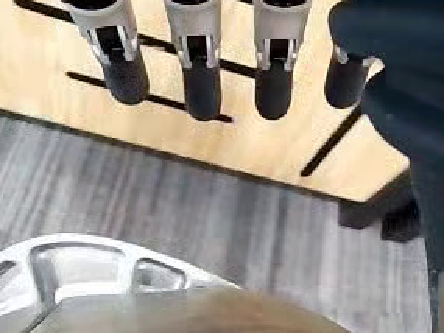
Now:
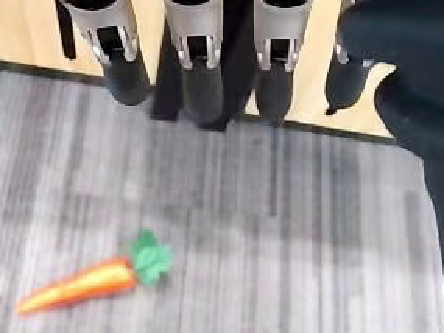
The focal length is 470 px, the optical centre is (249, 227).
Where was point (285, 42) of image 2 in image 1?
on the gripper
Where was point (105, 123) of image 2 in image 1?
[303, 229]
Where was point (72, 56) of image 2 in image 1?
[306, 176]
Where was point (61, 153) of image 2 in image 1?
[266, 254]
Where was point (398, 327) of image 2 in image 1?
out of view
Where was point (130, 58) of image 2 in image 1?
on the gripper
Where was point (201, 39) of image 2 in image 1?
on the gripper
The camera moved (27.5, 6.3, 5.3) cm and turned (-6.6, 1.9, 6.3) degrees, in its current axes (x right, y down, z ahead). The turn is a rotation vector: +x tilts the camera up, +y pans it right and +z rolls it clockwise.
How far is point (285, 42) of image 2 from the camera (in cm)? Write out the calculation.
In image 1: it moves with the camera, so can't triangulate
Depth by eye ≈ 14.4 cm
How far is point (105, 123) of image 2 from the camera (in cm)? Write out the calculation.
In image 1: (303, 229)
Lens distortion: small
Corrected for the turn = (303, 229) rotated by (6.6, -1.9, -6.3) degrees = (285, 170)
Parallax in x = 285 - 105 = 180 px
Pixels from centre = 285 - 249 = 36 px
Depth = (focal length · move right - pixels from centre · move ahead) / parallax = (470 · 27.5 - 36 · 5.3) / 180 = (12925 - 190.8) / 180 = 12734.2 / 180 = 70.7 cm
